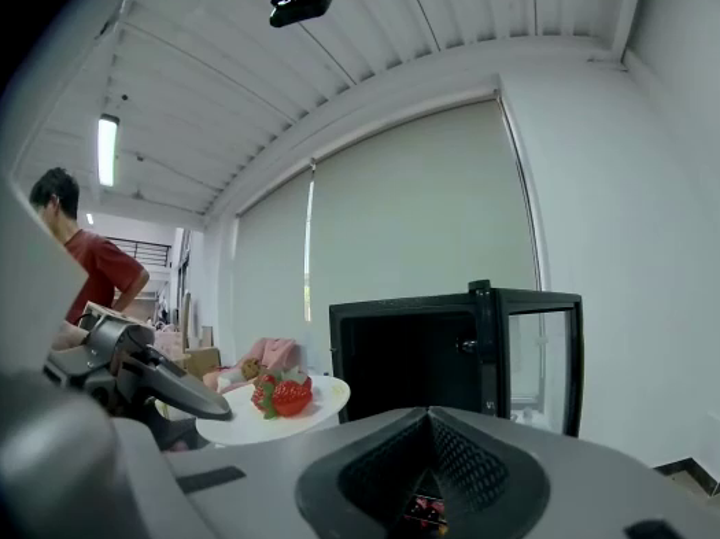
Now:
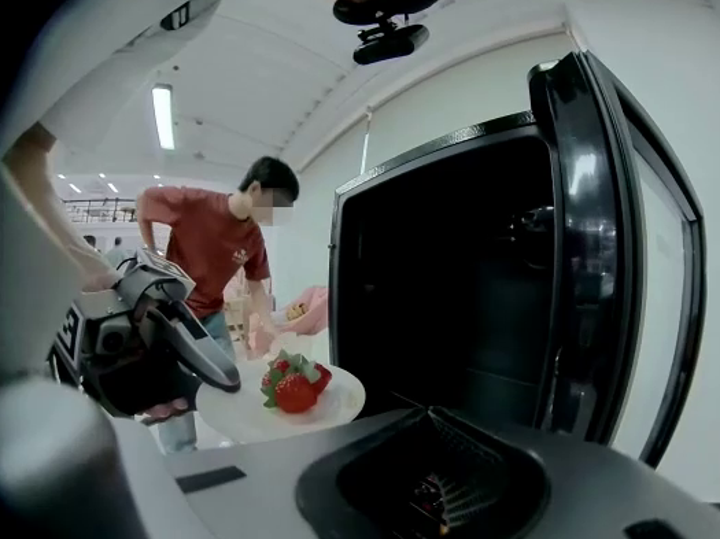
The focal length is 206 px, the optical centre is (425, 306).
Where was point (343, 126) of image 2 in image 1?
[287, 174]
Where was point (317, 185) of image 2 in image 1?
[258, 229]
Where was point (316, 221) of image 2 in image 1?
[257, 267]
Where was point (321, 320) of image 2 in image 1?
hidden
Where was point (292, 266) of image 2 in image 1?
[236, 316]
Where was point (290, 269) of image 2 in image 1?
[233, 318]
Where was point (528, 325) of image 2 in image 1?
[469, 375]
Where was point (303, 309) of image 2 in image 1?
[259, 366]
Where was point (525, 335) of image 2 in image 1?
[469, 381]
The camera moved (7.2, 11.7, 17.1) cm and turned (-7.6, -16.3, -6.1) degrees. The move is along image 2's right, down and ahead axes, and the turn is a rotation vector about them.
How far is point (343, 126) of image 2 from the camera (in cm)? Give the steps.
Same point in image 1: (287, 174)
Lens distortion: too large to triangulate
Depth ≈ 164.2 cm
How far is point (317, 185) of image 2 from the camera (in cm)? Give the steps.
Same point in image 1: (258, 229)
Lens distortion: too large to triangulate
Depth ≈ 200.1 cm
